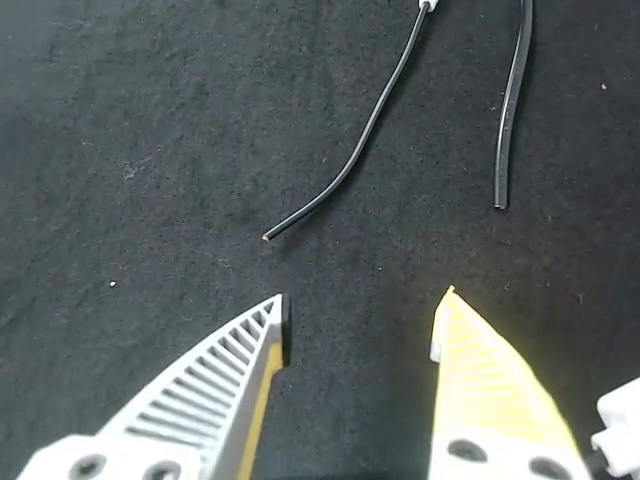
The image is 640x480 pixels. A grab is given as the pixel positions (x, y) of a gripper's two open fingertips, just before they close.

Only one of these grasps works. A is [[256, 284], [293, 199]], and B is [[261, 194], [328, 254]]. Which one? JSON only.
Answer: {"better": "B", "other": "slips"}

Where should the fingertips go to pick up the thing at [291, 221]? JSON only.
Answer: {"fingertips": [[264, 189], [329, 254]]}

